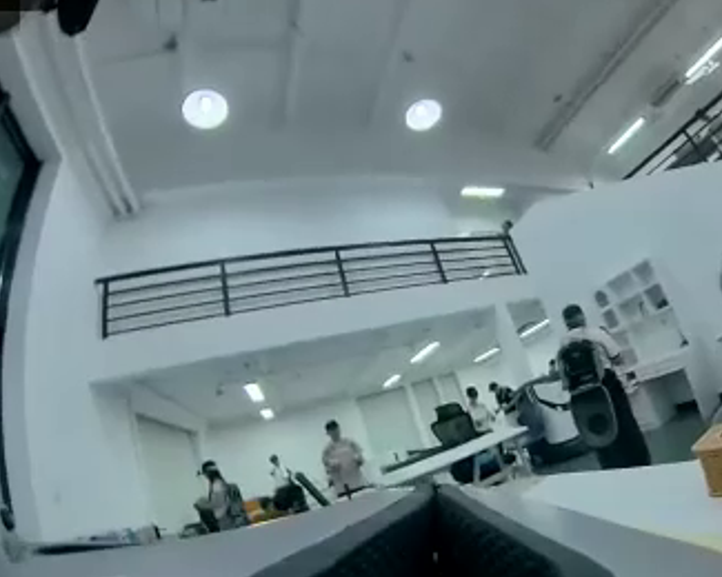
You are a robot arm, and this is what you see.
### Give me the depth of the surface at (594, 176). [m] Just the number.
7.238

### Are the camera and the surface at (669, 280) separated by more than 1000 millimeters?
Yes

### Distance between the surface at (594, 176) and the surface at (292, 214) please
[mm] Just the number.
7511

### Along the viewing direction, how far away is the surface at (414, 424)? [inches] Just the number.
309.3

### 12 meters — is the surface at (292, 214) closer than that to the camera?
Yes

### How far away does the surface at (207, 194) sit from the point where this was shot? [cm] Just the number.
501.1

